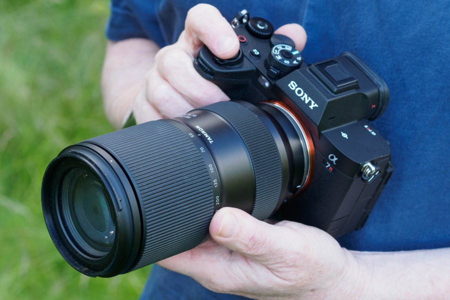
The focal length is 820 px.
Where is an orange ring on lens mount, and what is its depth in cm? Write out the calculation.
Position in the image: (303, 137)
Edges: (282, 102), (310, 183)
Apparent size = √((310 − 282)² + (183 − 102)²) = 86 px
Physical size ≈ 5.5 cm
Depth = focal length × physical size / apparent size = 820 × 5.5 / 86 = 52.4 cm
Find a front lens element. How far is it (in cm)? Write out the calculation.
Position in the image: (87, 212)
Edges: (74, 168), (100, 256)
Apparent size = √((100 − 74)² + (256 − 168)²) = 92 px
Physical size ≈ 5.4 cm
Depth = focal length × physical size / apparent size = 820 × 5.4 / 92 = 48.1 cm
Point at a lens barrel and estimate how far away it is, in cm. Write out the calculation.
Position in the image: (166, 185)
Edges: (48, 227), (298, 137)
Apparent size = √((298 − 48)² + (227 − 137)²) = 266 px
Physical size ≈ 15.5 cm
Depth = focal length × physical size / apparent size = 820 × 15.5 / 266 = 47.8 cm
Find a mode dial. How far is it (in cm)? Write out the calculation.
Position in the image: (284, 58)
Edges: (269, 55), (301, 62)
Apparent size = √((301 − 269)² + (62 − 55)²) = 33 px
Physical size ≈ 2.2 cm
Depth = focal length × physical size / apparent size = 820 × 2.2 / 33 = 54.7 cm
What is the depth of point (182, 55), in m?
0.561
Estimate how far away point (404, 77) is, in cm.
52.5
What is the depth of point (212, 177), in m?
0.479
